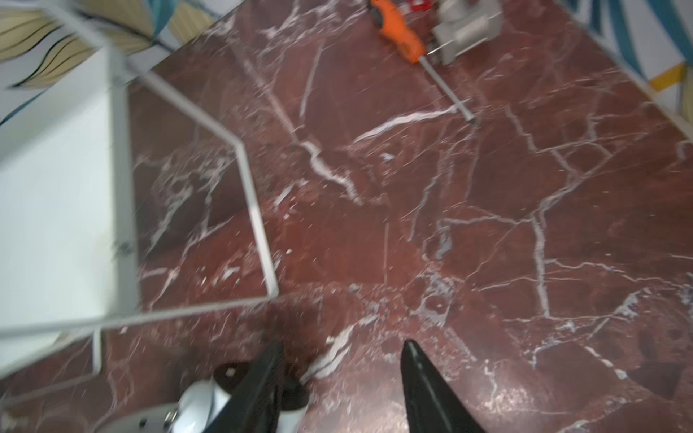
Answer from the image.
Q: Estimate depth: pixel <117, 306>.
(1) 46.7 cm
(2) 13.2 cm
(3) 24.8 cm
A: 2
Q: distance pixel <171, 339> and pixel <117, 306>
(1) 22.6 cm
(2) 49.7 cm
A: 1
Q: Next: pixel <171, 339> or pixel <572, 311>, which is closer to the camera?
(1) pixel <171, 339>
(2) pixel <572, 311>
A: 2
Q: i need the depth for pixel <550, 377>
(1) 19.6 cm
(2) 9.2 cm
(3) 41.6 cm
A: 1
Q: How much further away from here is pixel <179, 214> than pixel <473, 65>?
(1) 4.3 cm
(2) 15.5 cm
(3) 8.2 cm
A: 3
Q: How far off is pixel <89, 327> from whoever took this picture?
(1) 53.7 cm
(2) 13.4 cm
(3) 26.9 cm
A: 2
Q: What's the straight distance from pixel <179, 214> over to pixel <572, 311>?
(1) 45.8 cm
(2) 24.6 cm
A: 1
